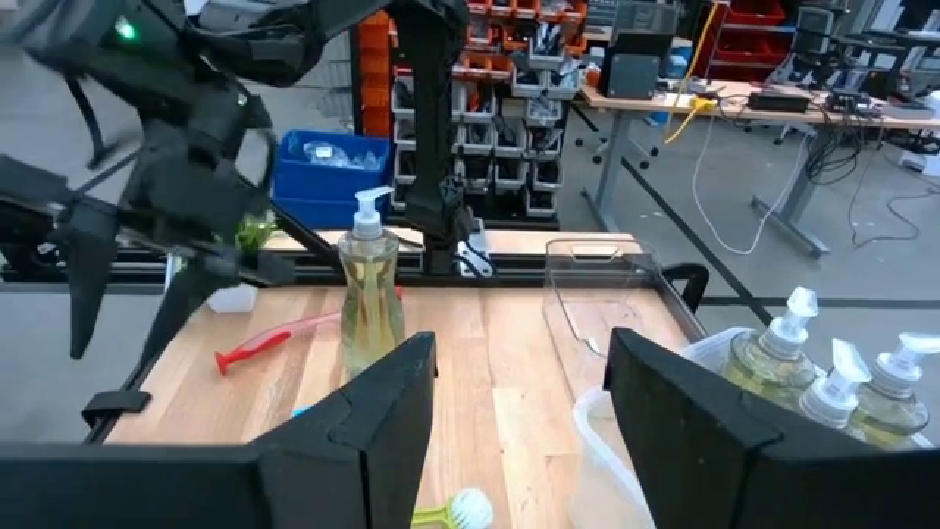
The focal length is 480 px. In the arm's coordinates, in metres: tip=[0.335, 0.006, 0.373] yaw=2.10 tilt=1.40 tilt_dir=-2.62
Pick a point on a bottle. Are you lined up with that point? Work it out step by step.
Bottle: at (373, 313)
Going straight down, the gripper lands: below the image
Gap right in the image ≈ -0.110 m
Gap up in the image ≈ 0.342 m
Image right, in the arm's axes = (cos(yaw), sin(yaw)) = (cos(2.10), sin(2.10)) = (-0.505, 0.863)
Image up, in the arm's axes = (-sin(yaw), cos(yaw)) = (-0.863, -0.505)
Move = gap right × image right + gap up × image up = -0.110 × (-0.505, 0.863) + 0.342 × (-0.863, -0.505) = (-0.240, -0.268) m
Goal = tip + move = (0.335, 0.006) + (-0.240, -0.268) = (0.095, -0.262) m
Length of the move = √((-0.240)² + (-0.268)²) = 0.360 m
Lined up (within 0.02 m)? 0.360 ≥ 0.02, so no
